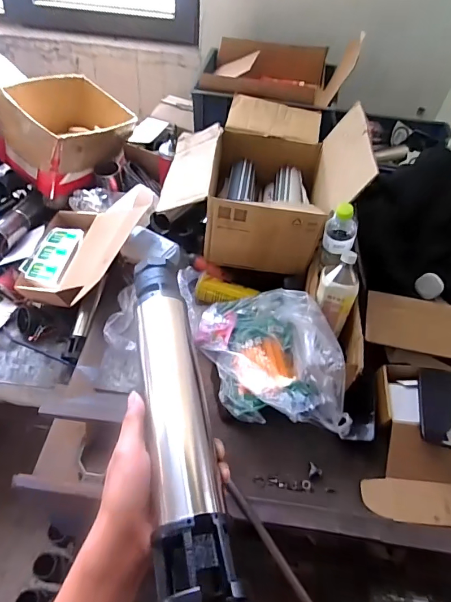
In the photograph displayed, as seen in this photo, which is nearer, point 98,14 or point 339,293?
point 339,293

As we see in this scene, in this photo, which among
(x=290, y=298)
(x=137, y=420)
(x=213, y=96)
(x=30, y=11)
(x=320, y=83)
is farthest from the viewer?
(x=30, y=11)

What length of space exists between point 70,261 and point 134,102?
0.837 metres

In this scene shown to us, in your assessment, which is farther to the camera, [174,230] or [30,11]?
[30,11]

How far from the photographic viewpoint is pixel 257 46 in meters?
1.221

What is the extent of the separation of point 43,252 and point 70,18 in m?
0.990

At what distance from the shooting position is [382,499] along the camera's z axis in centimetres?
79.1

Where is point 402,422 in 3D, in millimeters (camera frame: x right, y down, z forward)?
(353, 242, 806)

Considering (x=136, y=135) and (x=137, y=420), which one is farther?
(x=136, y=135)

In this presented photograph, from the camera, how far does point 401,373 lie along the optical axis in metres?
0.867

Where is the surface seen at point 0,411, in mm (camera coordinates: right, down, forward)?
(-796, 388, 1430)

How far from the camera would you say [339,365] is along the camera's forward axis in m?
0.754

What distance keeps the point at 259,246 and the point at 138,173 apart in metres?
0.547

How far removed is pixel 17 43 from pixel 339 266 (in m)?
1.445

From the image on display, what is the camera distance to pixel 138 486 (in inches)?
13.06

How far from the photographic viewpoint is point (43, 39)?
144.0 centimetres

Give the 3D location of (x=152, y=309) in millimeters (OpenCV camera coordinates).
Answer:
(-82, 9, 456)

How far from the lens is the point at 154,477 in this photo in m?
0.345

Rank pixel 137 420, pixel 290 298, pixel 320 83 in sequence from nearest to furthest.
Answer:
pixel 137 420 → pixel 290 298 → pixel 320 83

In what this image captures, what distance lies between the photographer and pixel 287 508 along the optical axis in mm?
783

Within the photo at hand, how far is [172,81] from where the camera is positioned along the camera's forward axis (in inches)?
58.31

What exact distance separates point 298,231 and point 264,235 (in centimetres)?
7.4

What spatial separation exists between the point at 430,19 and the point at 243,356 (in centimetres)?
130.0
